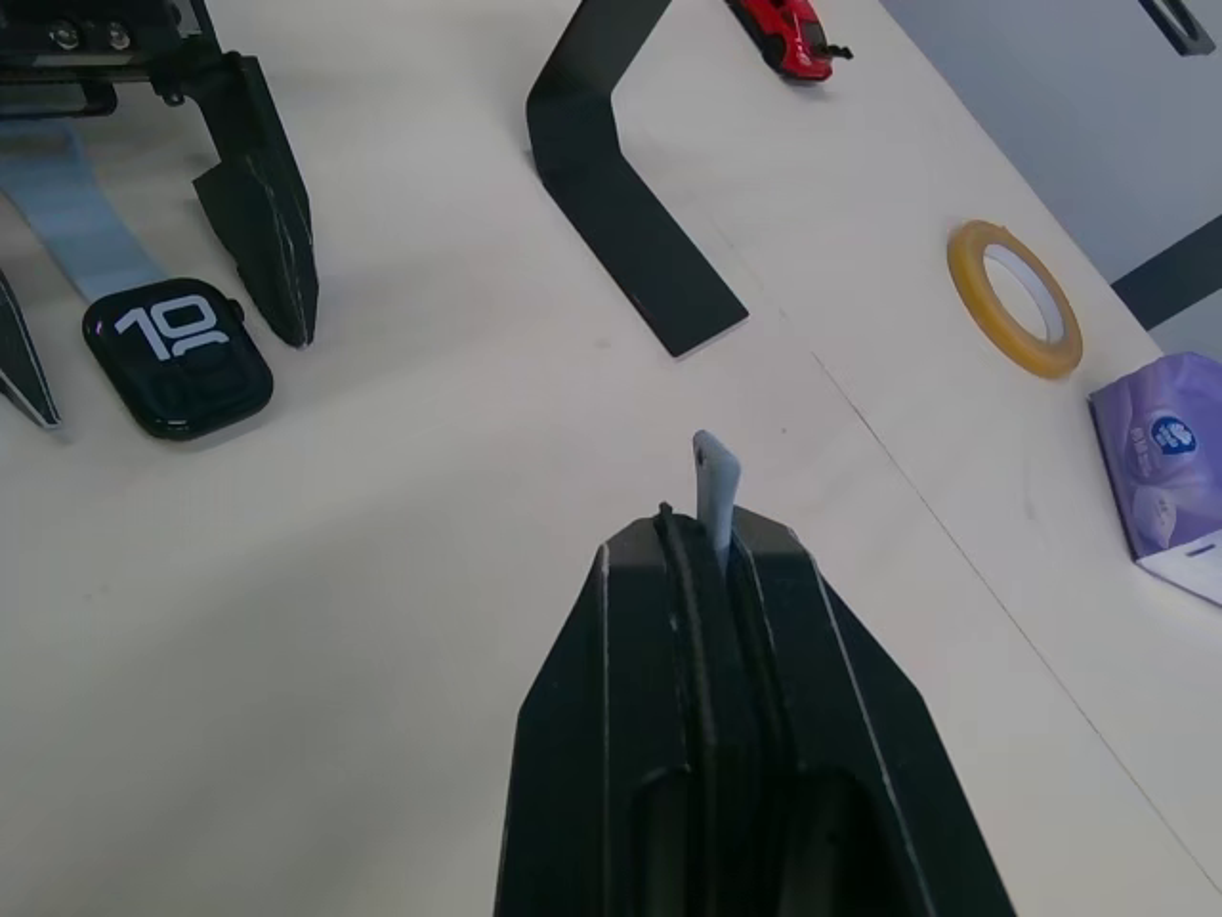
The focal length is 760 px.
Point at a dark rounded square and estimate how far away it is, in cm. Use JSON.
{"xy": [176, 352], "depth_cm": 18.5}
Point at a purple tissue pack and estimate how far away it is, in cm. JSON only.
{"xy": [1156, 415], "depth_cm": 42.9}
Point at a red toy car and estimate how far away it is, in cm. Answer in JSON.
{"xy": [799, 42], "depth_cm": 45.4}
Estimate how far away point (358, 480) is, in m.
0.204
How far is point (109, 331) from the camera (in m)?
0.180
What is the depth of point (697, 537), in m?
0.081
